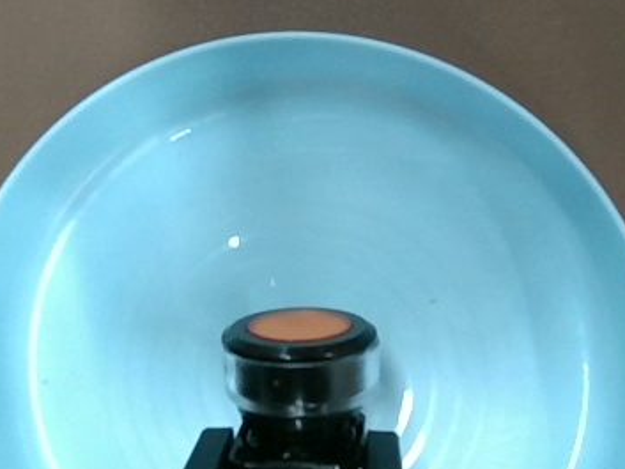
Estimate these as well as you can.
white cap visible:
no
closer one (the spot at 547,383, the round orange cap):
the round orange cap
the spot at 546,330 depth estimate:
18 cm
